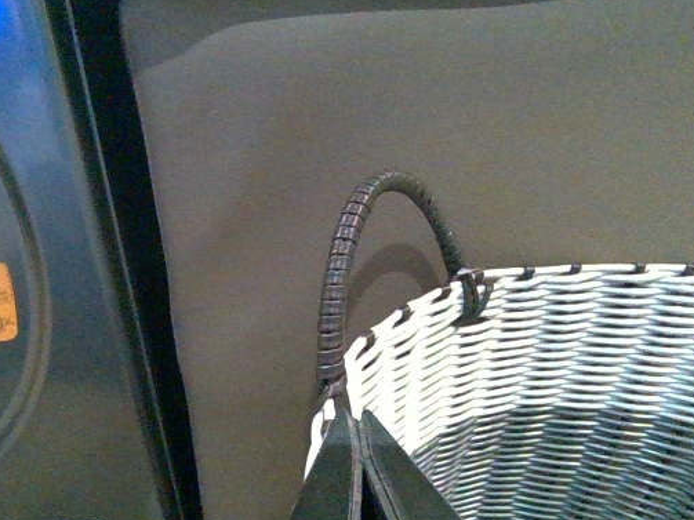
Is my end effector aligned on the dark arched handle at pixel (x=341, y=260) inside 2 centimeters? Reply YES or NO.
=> NO
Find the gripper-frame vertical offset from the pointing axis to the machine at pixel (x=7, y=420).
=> down: 20.4 centimeters
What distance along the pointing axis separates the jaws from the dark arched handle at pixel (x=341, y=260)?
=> 13.0 centimeters
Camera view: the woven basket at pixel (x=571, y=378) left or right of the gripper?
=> right
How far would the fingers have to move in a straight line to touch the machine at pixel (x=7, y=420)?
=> 37.2 centimeters
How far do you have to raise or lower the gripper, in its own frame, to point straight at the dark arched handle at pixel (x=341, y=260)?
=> down: 3.0 centimeters
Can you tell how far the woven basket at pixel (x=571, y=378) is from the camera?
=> 37.6 centimeters
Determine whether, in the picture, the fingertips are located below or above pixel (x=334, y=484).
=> above
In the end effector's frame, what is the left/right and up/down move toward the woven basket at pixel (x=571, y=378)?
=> right: 18.1 centimeters / down: 16.5 centimeters
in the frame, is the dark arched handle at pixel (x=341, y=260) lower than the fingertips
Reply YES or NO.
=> NO
